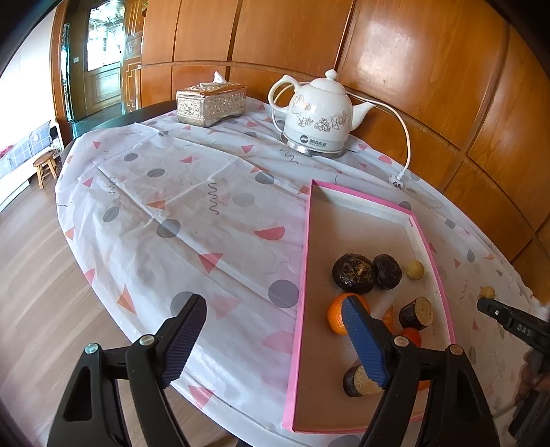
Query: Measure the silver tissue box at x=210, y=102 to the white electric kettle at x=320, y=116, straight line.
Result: 263 mm
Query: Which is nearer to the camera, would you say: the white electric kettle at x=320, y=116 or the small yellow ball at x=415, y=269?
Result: The small yellow ball
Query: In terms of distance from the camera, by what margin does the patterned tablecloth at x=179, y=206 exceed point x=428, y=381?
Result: 134 mm
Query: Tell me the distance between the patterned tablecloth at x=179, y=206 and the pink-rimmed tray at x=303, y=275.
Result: 181 mm
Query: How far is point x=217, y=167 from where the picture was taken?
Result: 327 mm
